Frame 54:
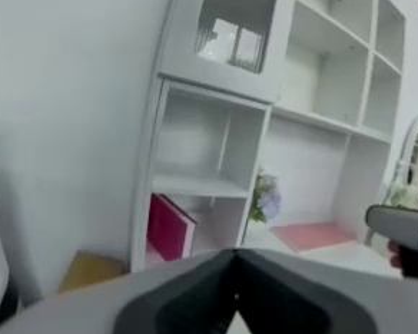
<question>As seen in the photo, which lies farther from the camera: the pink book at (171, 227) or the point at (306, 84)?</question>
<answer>the point at (306, 84)</answer>
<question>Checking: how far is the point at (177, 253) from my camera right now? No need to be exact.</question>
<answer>57 centimeters</answer>
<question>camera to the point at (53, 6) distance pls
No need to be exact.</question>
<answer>50 centimeters</answer>
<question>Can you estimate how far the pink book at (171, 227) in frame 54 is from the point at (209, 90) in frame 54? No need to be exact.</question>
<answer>37 centimeters</answer>
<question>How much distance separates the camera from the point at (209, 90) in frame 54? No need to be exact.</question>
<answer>49 centimeters</answer>
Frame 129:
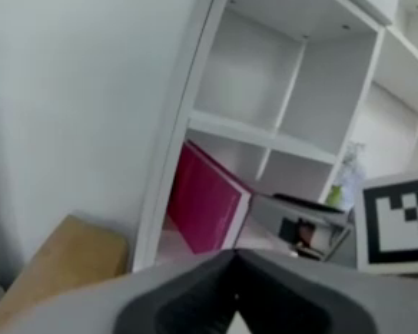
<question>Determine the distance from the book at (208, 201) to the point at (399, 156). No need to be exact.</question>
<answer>88 centimeters</answer>
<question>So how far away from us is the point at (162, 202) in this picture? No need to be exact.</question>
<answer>29 centimeters</answer>
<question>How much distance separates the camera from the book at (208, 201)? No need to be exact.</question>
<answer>35 centimeters</answer>
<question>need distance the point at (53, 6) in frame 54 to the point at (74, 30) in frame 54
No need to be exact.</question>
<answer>12 centimeters</answer>
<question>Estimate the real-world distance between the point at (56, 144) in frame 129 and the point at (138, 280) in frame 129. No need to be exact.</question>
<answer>53 centimeters</answer>
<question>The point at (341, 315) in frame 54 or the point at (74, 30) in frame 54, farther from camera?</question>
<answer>the point at (74, 30) in frame 54</answer>
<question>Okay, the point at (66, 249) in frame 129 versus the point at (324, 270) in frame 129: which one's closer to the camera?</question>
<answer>the point at (324, 270) in frame 129</answer>
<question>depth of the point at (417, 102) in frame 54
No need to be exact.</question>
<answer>121 centimeters</answer>
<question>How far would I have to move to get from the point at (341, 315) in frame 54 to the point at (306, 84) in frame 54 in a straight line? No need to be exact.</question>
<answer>98 centimeters</answer>
